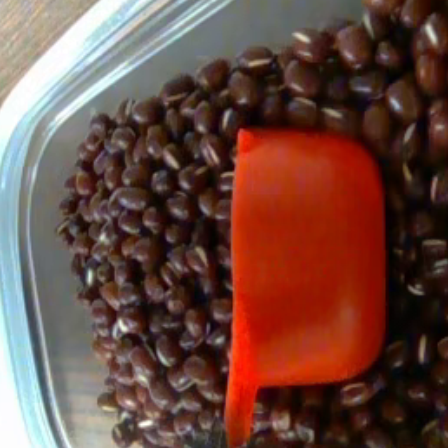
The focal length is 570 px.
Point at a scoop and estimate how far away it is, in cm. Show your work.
Position in the image: (309, 204)
Edges: (233, 288), (384, 292)
Apparent span = sqrt((384 - 233)^2 + (292 - 288)^2) = 151 px
Actual span ≈ 2.8 cm
Depth = focal length * actual span / apparent span = 570 * 2.8 / 151 = 10.6 cm
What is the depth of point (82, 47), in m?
0.120
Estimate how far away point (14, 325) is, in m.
0.153
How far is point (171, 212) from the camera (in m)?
0.132
